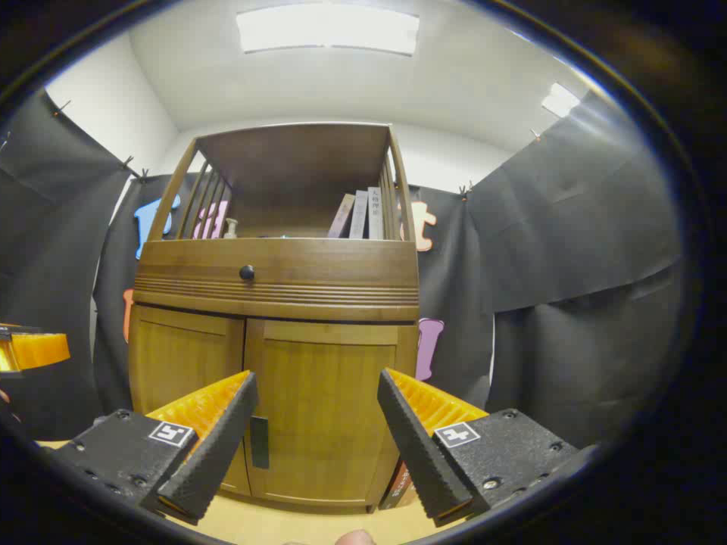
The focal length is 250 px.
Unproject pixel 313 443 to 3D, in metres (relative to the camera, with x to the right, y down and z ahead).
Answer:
(-0.063, 0.314, 0.295)

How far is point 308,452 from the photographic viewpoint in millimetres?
288

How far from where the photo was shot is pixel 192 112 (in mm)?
1573

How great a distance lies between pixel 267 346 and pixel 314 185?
28.43 inches

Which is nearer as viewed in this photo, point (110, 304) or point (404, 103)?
point (110, 304)

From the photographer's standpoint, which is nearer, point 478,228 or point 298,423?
point 298,423

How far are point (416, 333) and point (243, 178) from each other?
830 millimetres

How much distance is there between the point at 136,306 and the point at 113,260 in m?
0.756

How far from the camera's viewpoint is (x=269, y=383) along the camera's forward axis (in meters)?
0.318

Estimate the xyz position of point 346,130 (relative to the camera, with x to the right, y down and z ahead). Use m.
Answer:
(-0.028, -0.483, 0.614)

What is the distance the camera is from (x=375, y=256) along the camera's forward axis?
403 millimetres

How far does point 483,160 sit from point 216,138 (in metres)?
2.540

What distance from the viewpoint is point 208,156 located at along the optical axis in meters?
0.620

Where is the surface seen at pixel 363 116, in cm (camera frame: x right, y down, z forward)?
(10.0, -185.1, 205.8)

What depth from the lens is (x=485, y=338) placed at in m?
1.017

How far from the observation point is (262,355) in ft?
1.080

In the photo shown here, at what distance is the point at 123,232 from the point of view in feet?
2.269

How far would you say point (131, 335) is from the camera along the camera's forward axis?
291mm

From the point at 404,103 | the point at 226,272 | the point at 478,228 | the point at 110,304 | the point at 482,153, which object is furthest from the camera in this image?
the point at 482,153

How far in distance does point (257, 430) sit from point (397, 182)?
62.9 centimetres

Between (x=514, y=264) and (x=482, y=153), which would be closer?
(x=514, y=264)

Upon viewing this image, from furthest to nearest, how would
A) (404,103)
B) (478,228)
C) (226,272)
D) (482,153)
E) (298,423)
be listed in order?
(482,153), (404,103), (478,228), (226,272), (298,423)

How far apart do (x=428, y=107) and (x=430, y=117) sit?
5.78 inches
